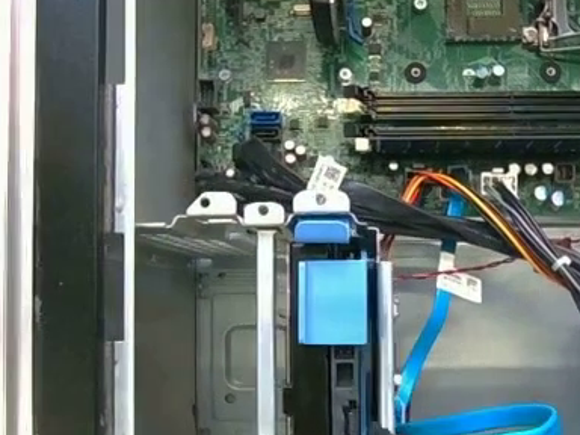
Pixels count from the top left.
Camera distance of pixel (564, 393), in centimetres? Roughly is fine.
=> 32
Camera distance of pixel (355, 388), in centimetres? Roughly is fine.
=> 18
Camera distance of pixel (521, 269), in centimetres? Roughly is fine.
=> 33
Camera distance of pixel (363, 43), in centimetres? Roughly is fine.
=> 34
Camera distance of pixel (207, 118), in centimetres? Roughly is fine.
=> 34
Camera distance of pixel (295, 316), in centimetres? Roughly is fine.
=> 19
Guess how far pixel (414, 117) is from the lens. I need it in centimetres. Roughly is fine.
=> 32
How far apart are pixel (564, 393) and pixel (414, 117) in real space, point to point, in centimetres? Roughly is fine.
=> 18
